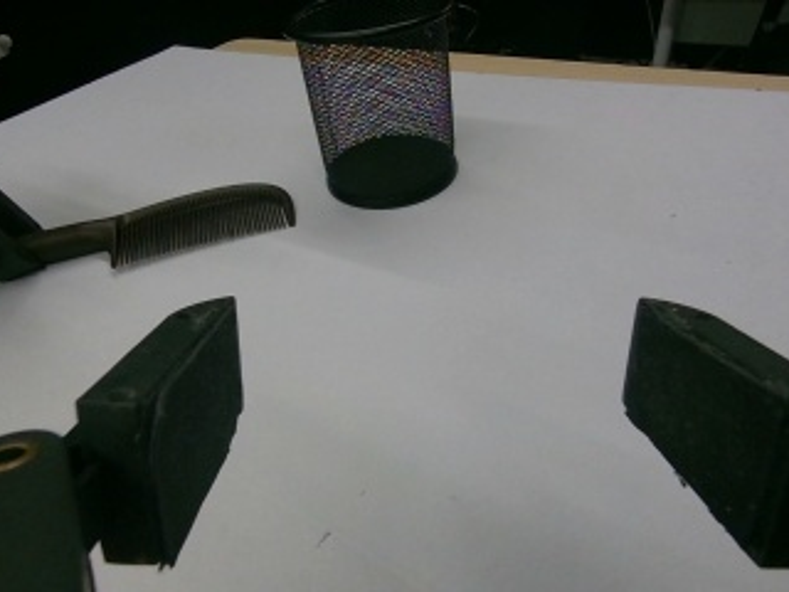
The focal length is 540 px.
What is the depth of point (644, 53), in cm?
185.5
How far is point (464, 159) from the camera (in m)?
0.34
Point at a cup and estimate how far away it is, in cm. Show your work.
Pixel: (376, 102)
Endpoints: (313, 105), (451, 103)
Size in the image = sqrt((451 - 313)**2 + (105 - 103)**2) = 138 px
Actual size ~ 7.5 cm
Distance from the camera = focal length * actual size / size in the image = 540 * 7.5 / 138 = 29.3 cm
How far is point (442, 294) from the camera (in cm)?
25.2
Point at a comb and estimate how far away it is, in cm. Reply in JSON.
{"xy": [193, 223], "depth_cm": 31.7}
